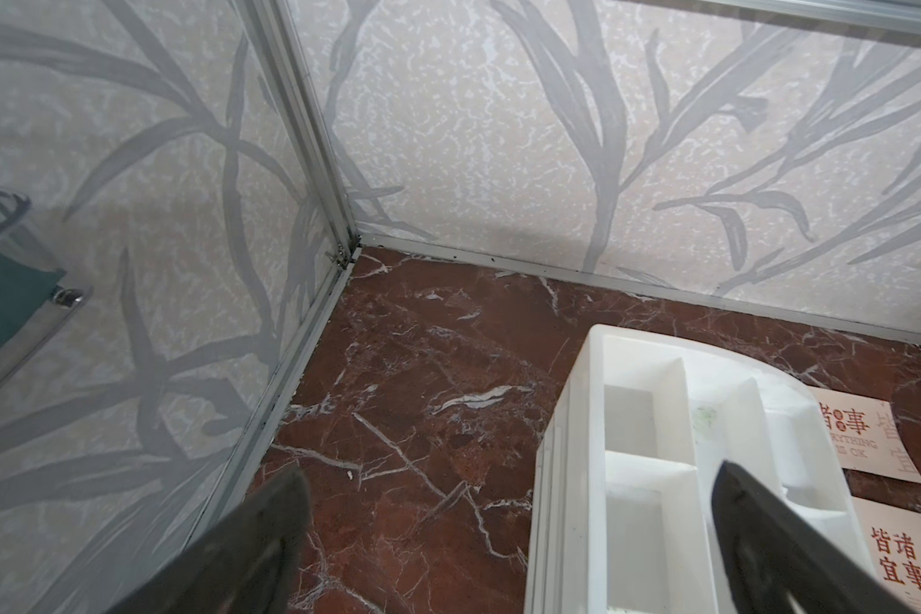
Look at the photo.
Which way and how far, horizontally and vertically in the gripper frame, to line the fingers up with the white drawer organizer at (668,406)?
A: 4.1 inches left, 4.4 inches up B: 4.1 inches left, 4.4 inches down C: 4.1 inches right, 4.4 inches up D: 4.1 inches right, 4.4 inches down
D

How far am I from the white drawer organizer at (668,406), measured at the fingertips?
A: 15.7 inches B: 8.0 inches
B

